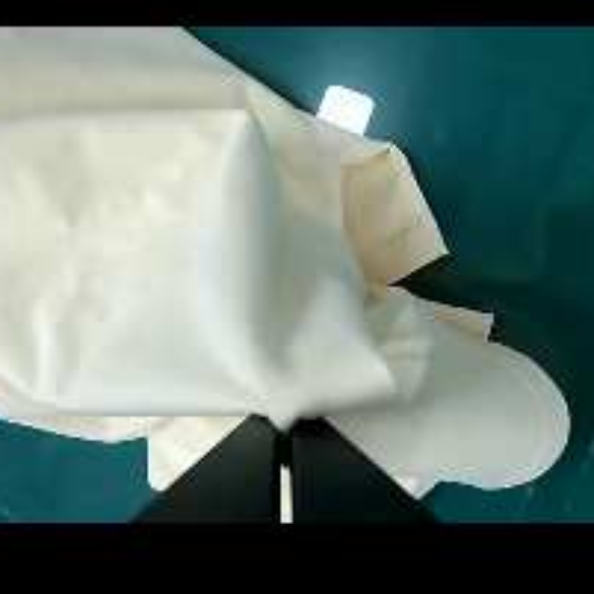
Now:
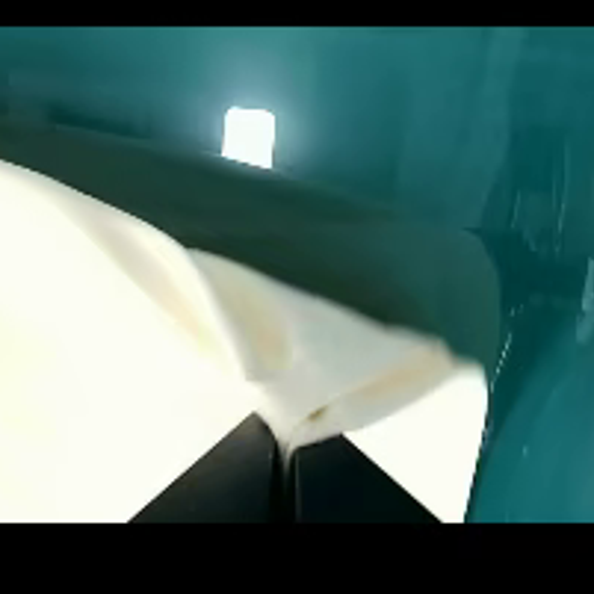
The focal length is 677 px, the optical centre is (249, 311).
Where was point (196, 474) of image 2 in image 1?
on the gripper
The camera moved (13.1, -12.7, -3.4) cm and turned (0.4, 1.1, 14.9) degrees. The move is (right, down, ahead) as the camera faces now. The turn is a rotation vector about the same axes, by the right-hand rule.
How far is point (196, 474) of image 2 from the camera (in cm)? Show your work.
Same point in image 1: it moves with the camera, so can't triangulate
Estimated depth ~ 12.2 cm
